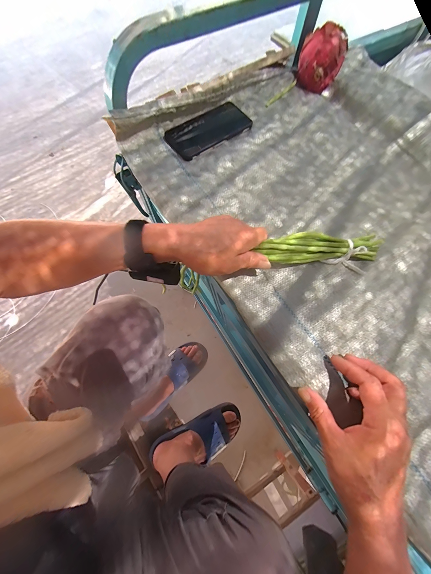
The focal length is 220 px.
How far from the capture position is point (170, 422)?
659mm

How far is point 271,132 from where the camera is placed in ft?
1.544

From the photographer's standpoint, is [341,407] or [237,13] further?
[237,13]

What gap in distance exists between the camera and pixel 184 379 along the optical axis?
67.5 cm

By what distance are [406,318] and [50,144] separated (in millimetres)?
2146

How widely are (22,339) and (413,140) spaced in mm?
1648

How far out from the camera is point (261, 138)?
0.464 m

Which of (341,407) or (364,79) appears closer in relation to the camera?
(341,407)

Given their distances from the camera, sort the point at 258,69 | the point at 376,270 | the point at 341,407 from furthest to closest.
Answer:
the point at 258,69, the point at 376,270, the point at 341,407

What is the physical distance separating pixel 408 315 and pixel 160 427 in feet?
2.157

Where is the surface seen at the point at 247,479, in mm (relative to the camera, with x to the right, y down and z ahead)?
(136, 812, 949)

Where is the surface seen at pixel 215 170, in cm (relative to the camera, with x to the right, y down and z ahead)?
(0.0, -22.1, 42.7)

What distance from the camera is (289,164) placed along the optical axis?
444mm

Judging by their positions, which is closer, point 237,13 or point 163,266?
point 163,266

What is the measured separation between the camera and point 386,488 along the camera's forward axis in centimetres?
21.1

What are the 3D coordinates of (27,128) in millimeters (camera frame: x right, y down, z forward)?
(-1311, -1101, 1565)

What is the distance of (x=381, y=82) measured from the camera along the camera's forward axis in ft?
1.690

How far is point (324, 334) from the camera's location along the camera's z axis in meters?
0.320

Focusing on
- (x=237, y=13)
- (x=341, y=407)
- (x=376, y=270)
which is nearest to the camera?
(x=341, y=407)

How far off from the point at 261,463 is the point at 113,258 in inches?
43.86

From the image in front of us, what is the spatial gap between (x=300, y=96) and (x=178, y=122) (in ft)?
0.943

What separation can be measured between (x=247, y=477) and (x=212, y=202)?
111.5 centimetres

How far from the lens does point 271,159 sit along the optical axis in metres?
0.445
